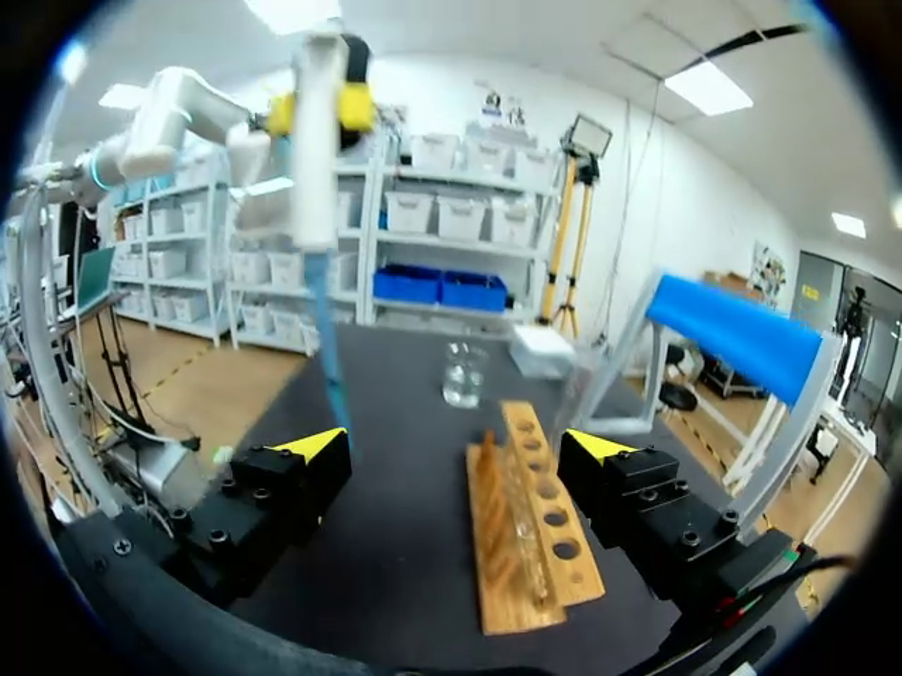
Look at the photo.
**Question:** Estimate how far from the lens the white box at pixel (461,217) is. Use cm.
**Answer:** 165.9

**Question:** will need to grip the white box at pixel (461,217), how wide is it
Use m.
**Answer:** 0.248

